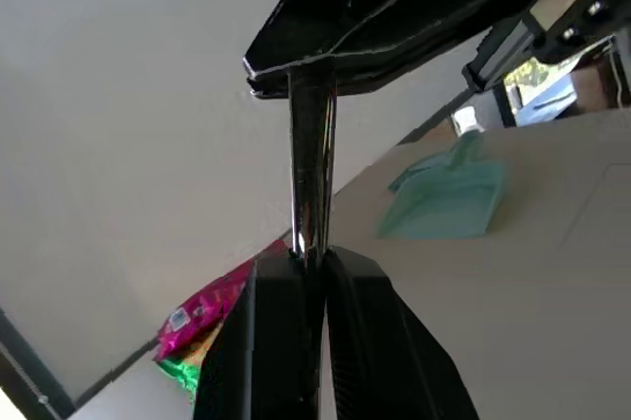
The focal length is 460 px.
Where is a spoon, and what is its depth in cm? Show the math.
Position in the image: (309, 150)
Edge pixels: (312, 65), (312, 273)
Apparent size = 273 - 65 = 208 px
Physical size ~ 4.1 cm
Distance = focal length * physical size / apparent size = 460 * 4.1 / 208 = 9.1 cm
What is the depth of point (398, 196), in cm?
64.2
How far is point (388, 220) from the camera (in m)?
0.601
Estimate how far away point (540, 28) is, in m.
0.100
